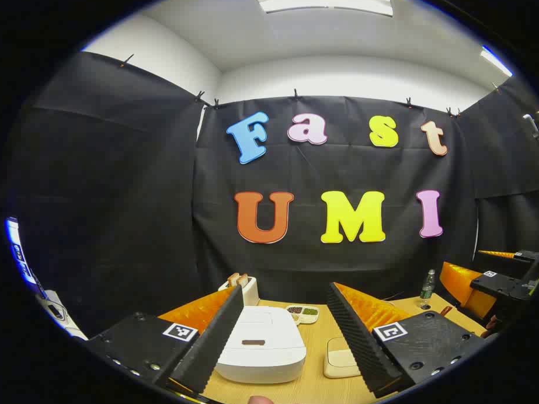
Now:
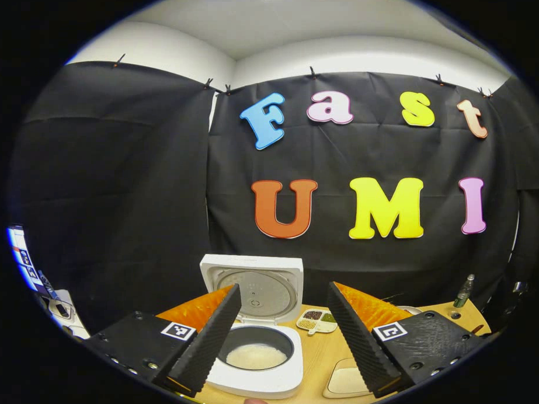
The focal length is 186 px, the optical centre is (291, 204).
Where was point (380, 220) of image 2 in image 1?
[347, 227]
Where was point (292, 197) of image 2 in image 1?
[271, 206]
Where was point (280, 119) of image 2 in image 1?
[263, 137]
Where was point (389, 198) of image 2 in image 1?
[354, 208]
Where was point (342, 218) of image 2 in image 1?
[314, 225]
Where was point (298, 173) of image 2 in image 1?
[277, 185]
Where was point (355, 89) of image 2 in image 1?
[331, 112]
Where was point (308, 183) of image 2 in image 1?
[286, 195]
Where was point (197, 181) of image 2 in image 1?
[183, 189]
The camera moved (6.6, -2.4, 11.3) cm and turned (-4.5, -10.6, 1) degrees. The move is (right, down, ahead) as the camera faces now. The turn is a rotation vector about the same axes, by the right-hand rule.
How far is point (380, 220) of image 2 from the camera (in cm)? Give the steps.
Same point in image 1: (347, 227)
Lens distortion: too large to triangulate
Estimated depth ≈ 71.3 cm
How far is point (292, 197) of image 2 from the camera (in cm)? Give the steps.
Same point in image 1: (271, 206)
Lens distortion: small
Without the rotation = (271, 206) rotated by (4.5, 10.6, -1) degrees = (305, 191)
Shift in x = 305 - 292 = 13 px
Pixels from centre = 305 - 291 = 14 px
Depth = (focal length * move right - pixels from centre * move ahead) / shift = (186 * 6.6 - 14 * 11.3) / 13 = (1227.6 - 158.2) / 13 = 1069.4 / 13 = 82.3 cm
